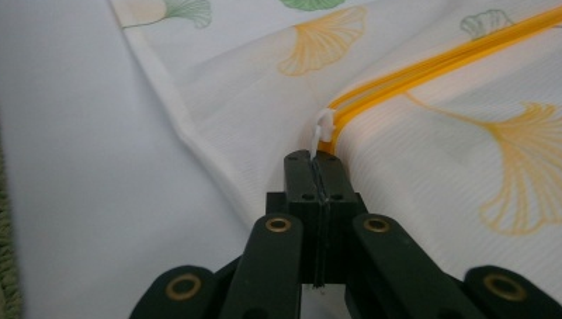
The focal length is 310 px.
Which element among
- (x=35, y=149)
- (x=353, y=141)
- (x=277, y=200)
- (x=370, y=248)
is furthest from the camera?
(x=35, y=149)

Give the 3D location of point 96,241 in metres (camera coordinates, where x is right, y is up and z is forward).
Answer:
(-0.070, -0.031, 0.115)

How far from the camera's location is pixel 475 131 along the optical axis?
0.132 m

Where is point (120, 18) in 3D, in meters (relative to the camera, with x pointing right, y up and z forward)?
(-0.103, 0.090, 0.192)

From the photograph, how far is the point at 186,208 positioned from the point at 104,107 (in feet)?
0.244

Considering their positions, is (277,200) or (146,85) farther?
(146,85)

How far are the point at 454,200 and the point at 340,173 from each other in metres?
0.042

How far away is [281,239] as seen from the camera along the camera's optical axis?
0.224 feet

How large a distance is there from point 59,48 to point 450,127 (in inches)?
8.47

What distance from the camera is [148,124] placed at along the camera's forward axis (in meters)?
0.146

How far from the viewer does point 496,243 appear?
0.309 ft

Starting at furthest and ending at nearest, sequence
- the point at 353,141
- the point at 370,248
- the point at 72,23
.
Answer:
the point at 72,23, the point at 353,141, the point at 370,248

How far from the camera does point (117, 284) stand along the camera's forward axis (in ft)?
0.349

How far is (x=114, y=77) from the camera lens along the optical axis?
0.164 m

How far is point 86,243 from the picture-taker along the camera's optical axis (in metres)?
0.114

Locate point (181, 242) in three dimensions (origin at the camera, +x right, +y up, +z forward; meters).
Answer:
(-0.038, -0.031, 0.115)

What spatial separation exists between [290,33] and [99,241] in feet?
0.491

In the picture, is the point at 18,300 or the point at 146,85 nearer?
the point at 18,300

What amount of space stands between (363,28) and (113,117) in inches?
6.02

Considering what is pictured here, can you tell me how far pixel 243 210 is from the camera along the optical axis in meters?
0.116

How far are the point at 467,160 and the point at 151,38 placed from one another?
0.179 metres

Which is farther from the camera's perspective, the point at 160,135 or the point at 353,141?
the point at 160,135

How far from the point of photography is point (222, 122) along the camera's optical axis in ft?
0.478
